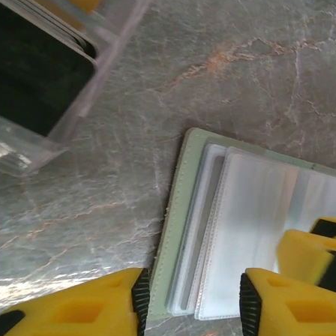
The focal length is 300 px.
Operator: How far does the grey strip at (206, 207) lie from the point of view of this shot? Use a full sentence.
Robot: The scene depth at the grey strip at (206, 207) is 15.9 centimetres.
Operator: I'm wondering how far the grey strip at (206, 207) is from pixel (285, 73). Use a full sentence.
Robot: The grey strip at (206, 207) lies at a distance from pixel (285, 73) of about 9.7 centimetres.
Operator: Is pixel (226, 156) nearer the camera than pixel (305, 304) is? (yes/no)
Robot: No
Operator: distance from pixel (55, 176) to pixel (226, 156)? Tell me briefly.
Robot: The Euclidean distance from pixel (55, 176) to pixel (226, 156) measures 8.8 centimetres.
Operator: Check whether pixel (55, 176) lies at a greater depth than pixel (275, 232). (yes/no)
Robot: No
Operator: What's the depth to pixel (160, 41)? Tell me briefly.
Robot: The z-distance from the camera to pixel (160, 41) is 13.8 centimetres.
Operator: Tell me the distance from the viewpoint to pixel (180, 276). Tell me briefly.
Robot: Pixel (180, 276) appears at a camera distance of 15.4 centimetres.
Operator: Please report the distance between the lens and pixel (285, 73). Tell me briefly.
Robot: The camera sees pixel (285, 73) at a depth of 17.7 centimetres.
